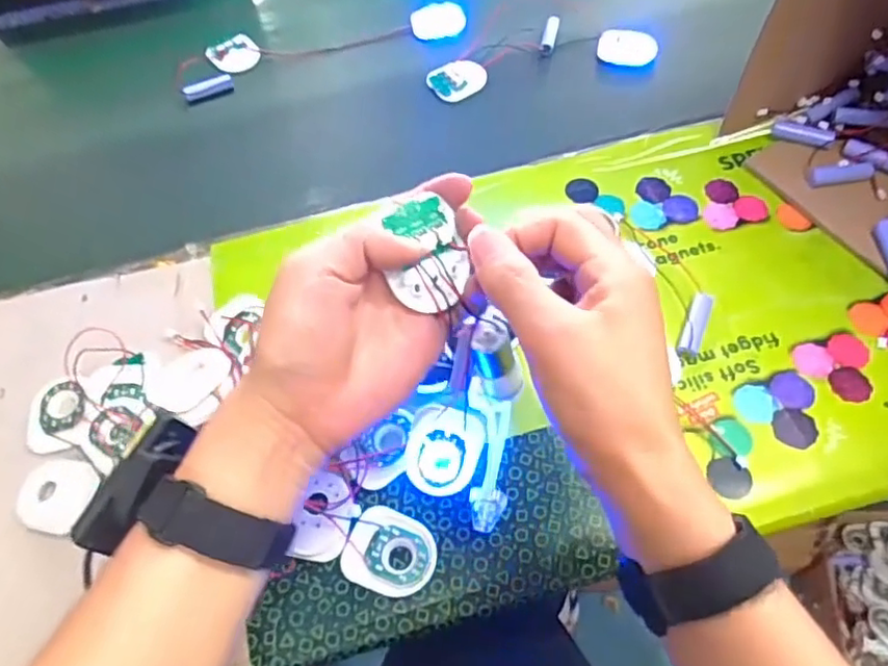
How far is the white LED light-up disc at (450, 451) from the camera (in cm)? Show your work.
Opposite edges: (447, 407), (446, 497)
Actual size ≈ 6.0 cm
Size in the image = sqrt((447 - 446)^2 + (497 - 407)^2) = 90 px
Focal length ≈ 630 px
Distance from the camera = focal length * actual size / size in the image = 630 * 6.0 / 90 = 42.0 cm
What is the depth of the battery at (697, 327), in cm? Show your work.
Opposite edges: (706, 293), (686, 354)
Actual size ≈ 4.7 cm
Size in the image = sqrt((706 - 686)^2 + (354 - 293)^2) = 64 px
Distance from the camera = focal length * actual size / size in the image = 630 * 4.7 / 64 = 46.3 cm
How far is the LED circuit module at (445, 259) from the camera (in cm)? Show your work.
Opposite edges: (427, 192), (427, 314)
Actual size ≈ 6.2 cm
Size in the image = 314 - 192 = 122 px
Distance from the camera = focal length * actual size / size in the image = 630 * 6.2 / 122 = 32.0 cm
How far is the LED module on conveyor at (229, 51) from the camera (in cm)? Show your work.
Opposite edges: (212, 65), (257, 45)
Actual size ≈ 5.3 cm
Size in the image = sqrt((257 - 212)^2 + (65 - 45)^2) = 49 px
Distance from the camera = focal length * actual size / size in the image = 630 * 5.3 / 49 = 68.1 cm
